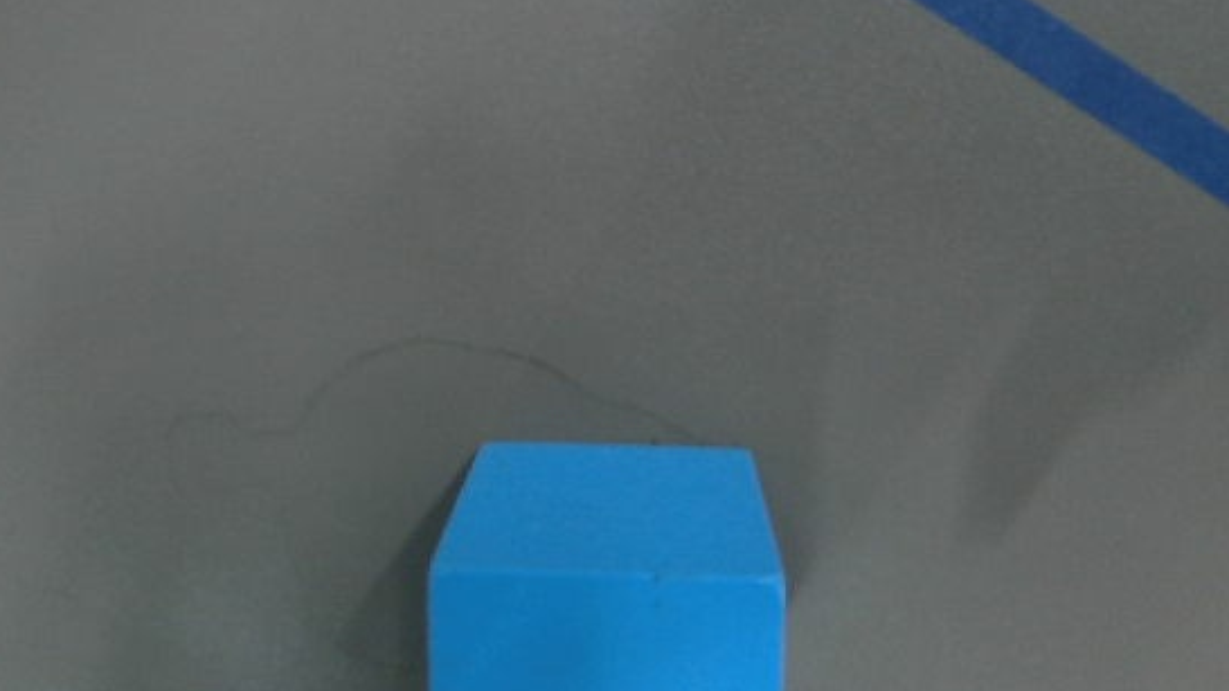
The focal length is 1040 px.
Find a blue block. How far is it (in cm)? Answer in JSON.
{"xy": [608, 602], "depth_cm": 14.0}
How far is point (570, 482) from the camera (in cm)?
16.9
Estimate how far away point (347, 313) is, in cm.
18.8
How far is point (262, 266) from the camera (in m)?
0.189
